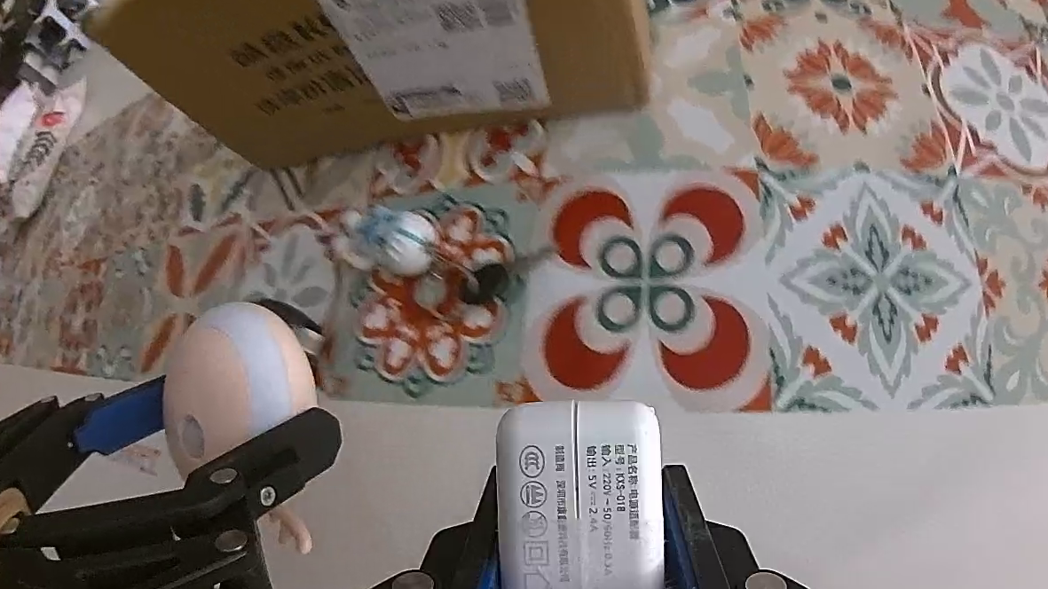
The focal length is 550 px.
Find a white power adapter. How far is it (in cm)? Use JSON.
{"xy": [576, 468], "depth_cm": 8.7}
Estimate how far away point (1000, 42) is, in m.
0.200
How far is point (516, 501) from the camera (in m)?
0.087
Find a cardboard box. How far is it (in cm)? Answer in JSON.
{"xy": [216, 16], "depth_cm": 15.0}
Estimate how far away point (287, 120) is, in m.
0.225
